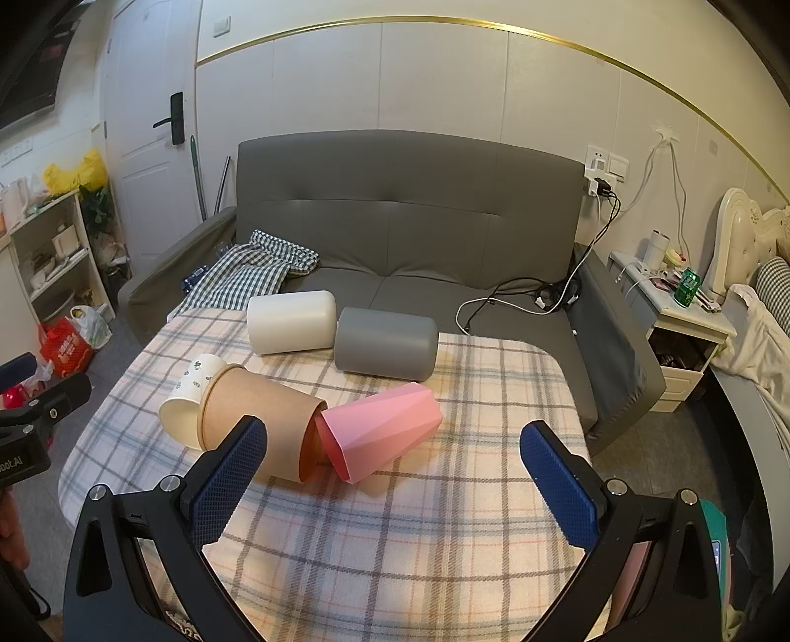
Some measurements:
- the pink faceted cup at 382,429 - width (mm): 56
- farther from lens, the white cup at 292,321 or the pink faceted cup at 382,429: white cup
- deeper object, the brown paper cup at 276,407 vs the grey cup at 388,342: grey cup
